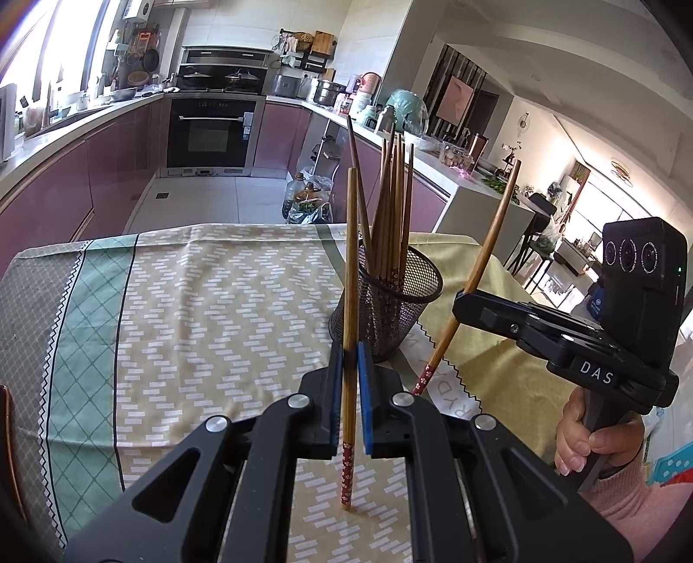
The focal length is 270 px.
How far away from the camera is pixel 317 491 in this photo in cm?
15.4

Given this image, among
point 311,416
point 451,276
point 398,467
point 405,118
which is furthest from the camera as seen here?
point 405,118

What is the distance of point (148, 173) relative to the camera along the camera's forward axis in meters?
1.559

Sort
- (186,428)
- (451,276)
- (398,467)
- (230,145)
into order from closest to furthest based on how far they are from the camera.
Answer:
(186,428) < (398,467) < (451,276) < (230,145)

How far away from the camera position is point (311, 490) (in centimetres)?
15.3

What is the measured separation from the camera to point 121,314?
19.9cm

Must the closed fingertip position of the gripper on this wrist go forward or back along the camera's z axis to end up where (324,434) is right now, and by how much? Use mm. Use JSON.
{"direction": "back", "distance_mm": 61}

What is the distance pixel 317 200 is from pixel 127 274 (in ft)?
4.532

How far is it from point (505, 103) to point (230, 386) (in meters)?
5.111

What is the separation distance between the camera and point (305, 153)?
6.396 feet

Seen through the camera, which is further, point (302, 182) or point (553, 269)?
point (553, 269)

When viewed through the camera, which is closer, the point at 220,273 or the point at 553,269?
the point at 220,273

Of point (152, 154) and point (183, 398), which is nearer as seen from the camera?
point (183, 398)

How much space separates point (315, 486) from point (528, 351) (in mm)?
174

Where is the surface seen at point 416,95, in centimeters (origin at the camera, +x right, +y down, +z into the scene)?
(44.9, -122.7, 142.3)

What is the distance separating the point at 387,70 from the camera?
55.12 inches

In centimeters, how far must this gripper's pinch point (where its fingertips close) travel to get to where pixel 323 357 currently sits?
13.2

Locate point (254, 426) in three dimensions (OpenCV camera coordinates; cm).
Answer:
(-2.8, 4.3, 6.7)

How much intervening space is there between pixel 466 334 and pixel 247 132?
7.708ft

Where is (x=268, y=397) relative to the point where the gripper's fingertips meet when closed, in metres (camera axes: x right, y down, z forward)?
(-0.068, 0.065, 0.074)

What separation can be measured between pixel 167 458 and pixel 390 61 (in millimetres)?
2052

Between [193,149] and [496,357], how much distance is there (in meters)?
2.503

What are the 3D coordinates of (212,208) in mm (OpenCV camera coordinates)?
(-980, -515, 1693)

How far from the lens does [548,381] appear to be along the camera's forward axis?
30.8cm

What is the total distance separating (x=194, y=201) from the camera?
1.708 metres

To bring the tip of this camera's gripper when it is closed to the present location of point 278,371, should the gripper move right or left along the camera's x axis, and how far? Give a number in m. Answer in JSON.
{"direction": "left", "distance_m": 0.063}

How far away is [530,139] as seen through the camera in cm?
372.0
